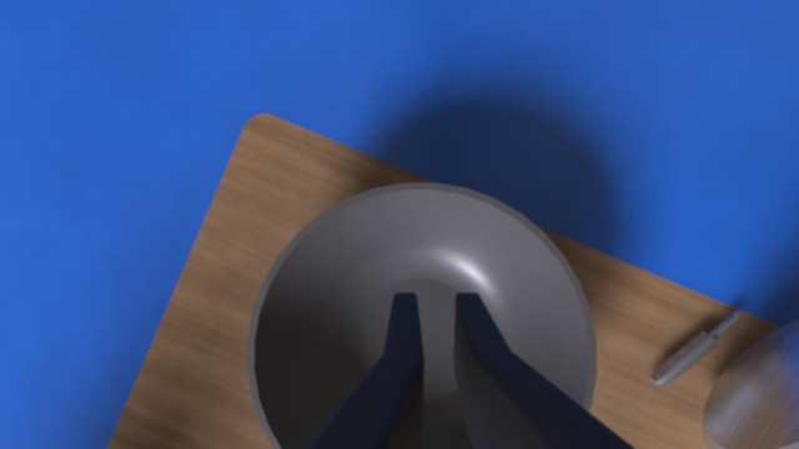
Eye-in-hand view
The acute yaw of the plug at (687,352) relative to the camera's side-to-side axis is 40 degrees.
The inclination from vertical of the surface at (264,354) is 20 degrees.
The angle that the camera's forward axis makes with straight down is 3 degrees.
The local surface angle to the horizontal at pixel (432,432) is 37 degrees.
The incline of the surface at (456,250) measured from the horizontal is 41 degrees.
